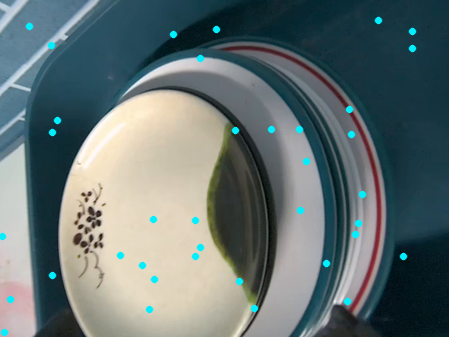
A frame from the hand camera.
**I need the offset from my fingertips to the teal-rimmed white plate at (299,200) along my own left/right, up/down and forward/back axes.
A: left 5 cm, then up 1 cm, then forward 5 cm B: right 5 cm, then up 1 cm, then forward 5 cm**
B: right 5 cm, then up 1 cm, then forward 5 cm

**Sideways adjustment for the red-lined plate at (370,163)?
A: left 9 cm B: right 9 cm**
B: right 9 cm

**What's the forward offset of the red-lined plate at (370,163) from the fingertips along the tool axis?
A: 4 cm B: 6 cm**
B: 6 cm

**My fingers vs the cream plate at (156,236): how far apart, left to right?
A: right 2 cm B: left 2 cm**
B: left 2 cm

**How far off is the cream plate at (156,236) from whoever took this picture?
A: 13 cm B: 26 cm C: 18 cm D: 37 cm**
C: 18 cm

